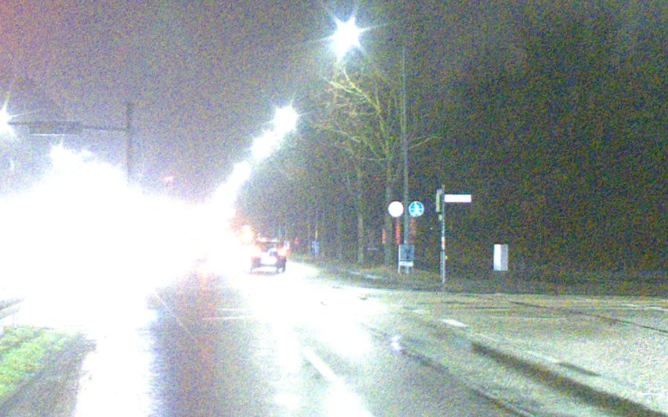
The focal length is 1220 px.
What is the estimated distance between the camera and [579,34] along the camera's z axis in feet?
235

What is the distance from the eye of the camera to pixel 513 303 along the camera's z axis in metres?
28.7

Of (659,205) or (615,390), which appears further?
(659,205)

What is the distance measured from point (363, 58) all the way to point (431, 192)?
39.7 ft

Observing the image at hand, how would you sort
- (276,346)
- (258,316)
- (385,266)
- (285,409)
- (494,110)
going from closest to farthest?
(285,409) → (276,346) → (258,316) → (385,266) → (494,110)

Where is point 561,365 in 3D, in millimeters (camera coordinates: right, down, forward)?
(2821, 1870, 15446)

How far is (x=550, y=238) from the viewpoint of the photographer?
62159mm

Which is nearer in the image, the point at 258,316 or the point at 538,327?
the point at 538,327

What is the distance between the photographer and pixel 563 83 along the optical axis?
7141 centimetres

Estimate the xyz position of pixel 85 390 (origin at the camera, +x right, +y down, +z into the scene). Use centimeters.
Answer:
(-256, 180, 1245)

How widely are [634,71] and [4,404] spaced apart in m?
49.4

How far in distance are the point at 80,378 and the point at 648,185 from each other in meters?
50.4

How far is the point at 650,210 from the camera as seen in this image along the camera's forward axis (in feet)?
186

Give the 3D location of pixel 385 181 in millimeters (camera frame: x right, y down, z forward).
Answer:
(2239, -1108, 53472)

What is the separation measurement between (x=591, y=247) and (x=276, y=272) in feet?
47.4

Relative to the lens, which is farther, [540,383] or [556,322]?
[556,322]

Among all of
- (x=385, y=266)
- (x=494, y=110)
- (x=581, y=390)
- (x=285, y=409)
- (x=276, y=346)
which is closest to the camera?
(x=285, y=409)

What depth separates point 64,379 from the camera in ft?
44.5

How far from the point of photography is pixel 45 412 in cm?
1089

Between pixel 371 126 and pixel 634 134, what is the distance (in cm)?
1193

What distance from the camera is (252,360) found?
15.8 m

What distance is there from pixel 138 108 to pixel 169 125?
1191mm

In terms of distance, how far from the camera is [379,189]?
5349 cm
